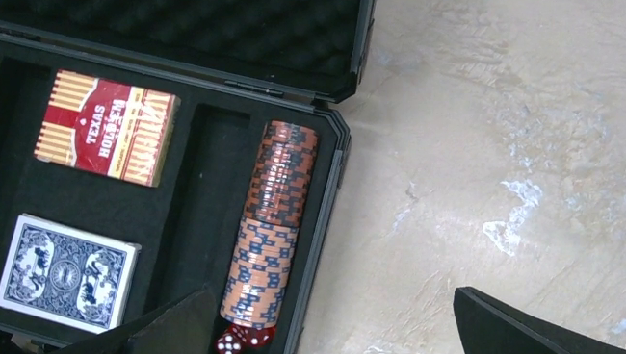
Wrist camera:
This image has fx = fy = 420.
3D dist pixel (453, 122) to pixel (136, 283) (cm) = 26.5
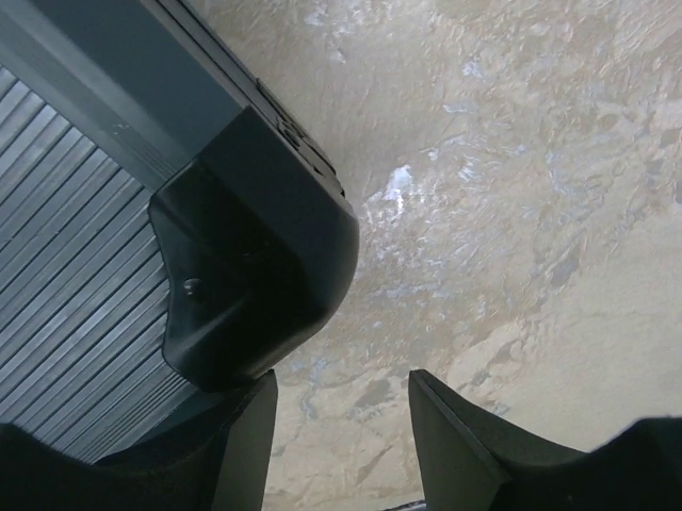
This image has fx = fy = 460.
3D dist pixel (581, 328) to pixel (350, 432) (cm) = 13.7
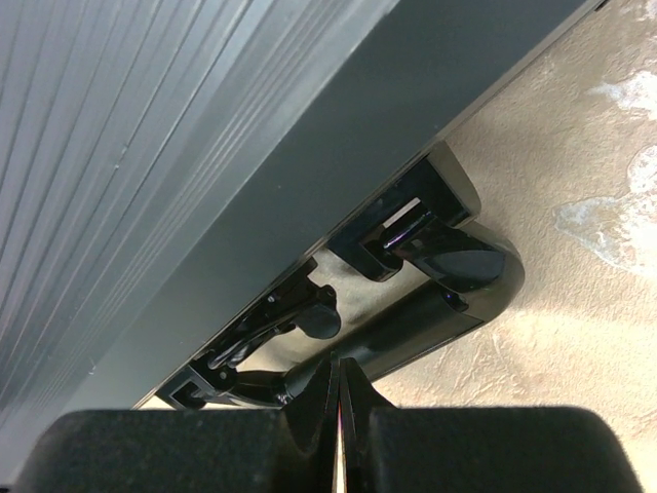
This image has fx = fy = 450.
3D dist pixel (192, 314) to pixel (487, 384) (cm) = 13.2
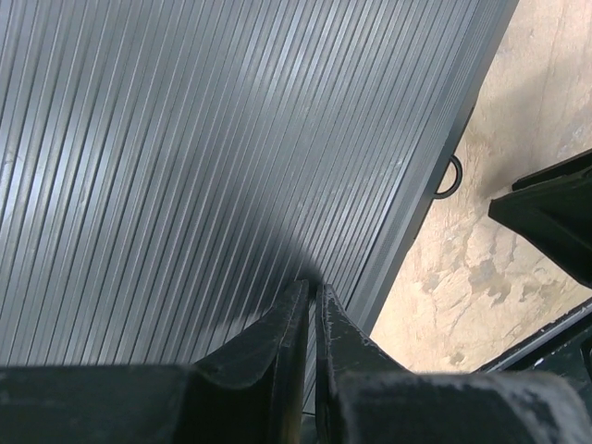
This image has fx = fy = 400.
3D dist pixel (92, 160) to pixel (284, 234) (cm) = 6.4
